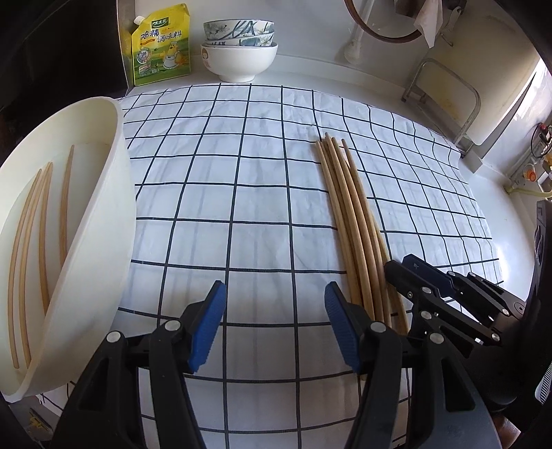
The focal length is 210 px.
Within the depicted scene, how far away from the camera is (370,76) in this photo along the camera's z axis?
374 millimetres

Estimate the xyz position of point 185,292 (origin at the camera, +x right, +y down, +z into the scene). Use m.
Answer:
(-0.062, 0.042, 0.133)

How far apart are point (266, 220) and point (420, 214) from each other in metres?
0.180

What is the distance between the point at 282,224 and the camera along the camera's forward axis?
0.169 meters

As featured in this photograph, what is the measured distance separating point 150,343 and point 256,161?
0.594ft

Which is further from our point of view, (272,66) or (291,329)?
(272,66)

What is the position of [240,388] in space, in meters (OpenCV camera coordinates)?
(-0.022, 0.099, 0.106)

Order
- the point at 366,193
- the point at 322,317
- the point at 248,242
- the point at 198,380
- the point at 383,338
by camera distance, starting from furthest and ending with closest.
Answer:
the point at 366,193 > the point at 248,242 > the point at 322,317 > the point at 198,380 > the point at 383,338

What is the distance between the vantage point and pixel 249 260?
15.1 centimetres

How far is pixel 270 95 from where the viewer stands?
0.260 meters

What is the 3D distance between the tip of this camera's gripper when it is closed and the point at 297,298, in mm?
22

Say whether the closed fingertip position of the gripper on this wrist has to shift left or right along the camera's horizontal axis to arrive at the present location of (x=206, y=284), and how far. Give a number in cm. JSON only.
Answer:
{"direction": "left", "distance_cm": 4.8}

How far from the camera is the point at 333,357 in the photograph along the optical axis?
0.404 ft

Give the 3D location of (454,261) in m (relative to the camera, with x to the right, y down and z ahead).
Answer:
(0.209, 0.035, 0.179)

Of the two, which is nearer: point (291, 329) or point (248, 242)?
point (291, 329)

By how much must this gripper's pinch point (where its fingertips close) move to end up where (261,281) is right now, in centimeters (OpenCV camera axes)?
(-1.0, 0.0, 1.4)

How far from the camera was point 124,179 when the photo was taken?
10.4 centimetres

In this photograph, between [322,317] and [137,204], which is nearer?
[322,317]

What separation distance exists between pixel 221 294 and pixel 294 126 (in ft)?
0.720

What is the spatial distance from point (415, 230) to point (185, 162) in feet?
0.814

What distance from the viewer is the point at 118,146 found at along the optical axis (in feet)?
0.283

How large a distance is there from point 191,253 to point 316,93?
0.930 feet

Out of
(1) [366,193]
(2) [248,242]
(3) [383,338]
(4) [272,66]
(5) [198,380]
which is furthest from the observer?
(4) [272,66]

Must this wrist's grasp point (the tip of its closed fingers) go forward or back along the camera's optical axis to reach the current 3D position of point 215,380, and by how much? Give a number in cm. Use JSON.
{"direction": "back", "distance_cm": 2.4}

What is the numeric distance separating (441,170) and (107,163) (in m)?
0.417

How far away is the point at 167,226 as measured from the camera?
155mm

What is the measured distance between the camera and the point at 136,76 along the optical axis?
0.274 m
